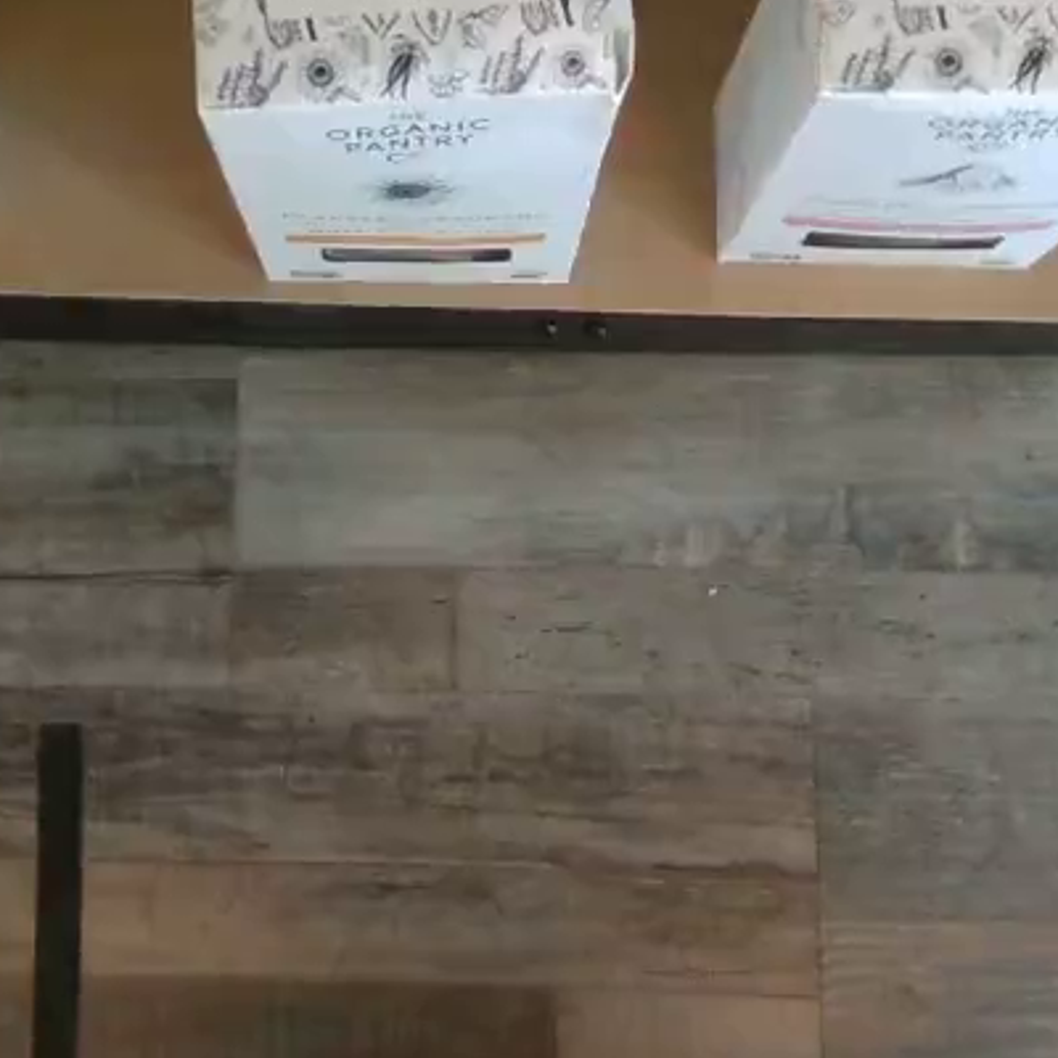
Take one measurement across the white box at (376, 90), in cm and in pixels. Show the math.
Actual size ≈ 12.0 cm
Endpoints: (198, 92), (624, 88)
Size in the image = √((624 − 198)² + (92 − 88)²) = 426 px
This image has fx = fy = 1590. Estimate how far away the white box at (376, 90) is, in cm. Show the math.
Depth = focal length × actual size / size in the image = 1590 × 12.0 / 426 = 44.8 cm
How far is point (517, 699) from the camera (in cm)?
67.6
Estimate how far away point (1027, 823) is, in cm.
66.2
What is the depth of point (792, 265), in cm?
62.3
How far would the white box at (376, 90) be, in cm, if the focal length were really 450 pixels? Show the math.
Depth = focal length × actual size / size in the image = 450 × 12.0 / 426 = 12.7 cm
